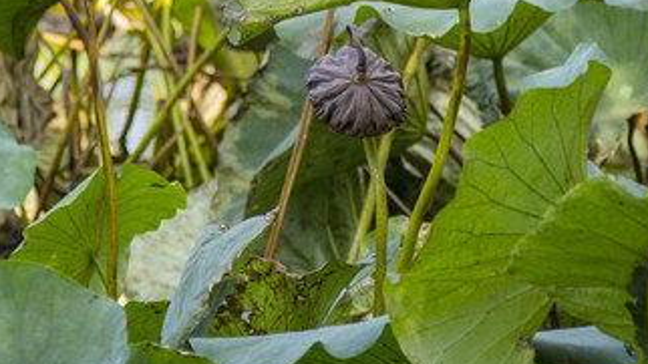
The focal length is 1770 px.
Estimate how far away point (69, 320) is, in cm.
140.3
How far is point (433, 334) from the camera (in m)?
1.434
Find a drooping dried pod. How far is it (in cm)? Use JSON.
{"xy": [357, 91], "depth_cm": 157.9}
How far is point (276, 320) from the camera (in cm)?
161.3
